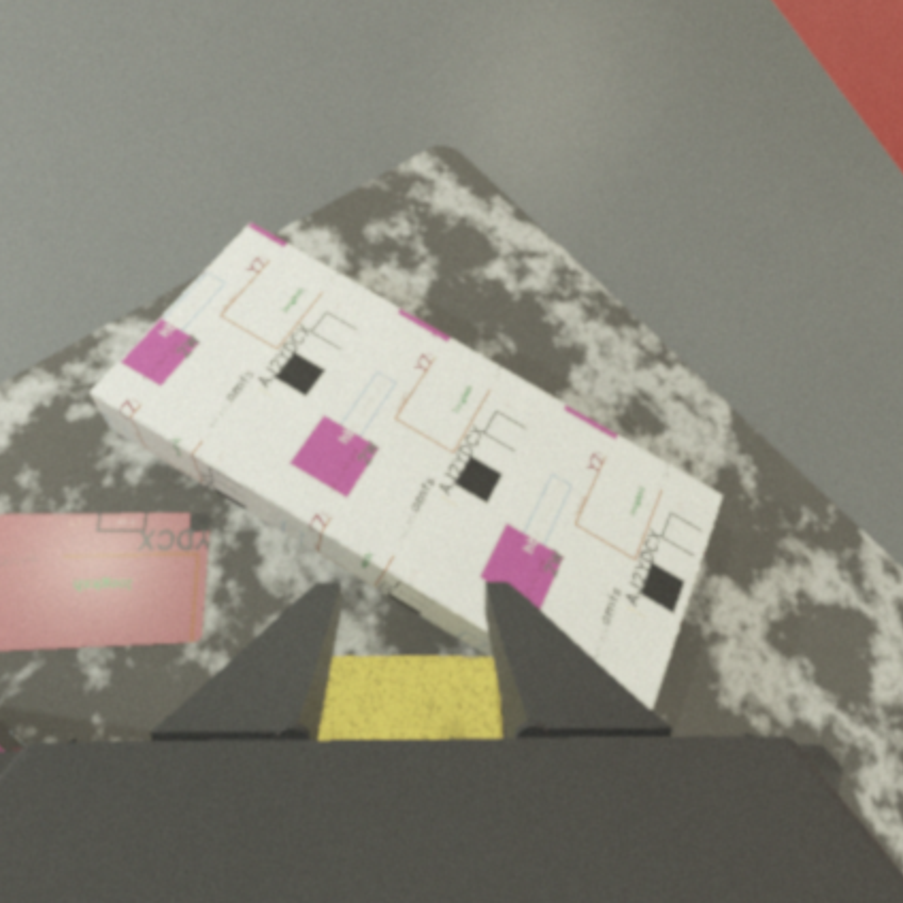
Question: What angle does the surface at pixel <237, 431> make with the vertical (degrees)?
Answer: 90

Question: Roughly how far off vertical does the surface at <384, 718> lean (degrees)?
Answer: 90

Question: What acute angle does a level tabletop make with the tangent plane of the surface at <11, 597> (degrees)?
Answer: 0

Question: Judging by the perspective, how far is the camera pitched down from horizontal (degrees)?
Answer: 64

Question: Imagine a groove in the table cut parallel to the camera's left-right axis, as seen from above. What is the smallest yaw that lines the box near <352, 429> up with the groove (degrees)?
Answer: 28

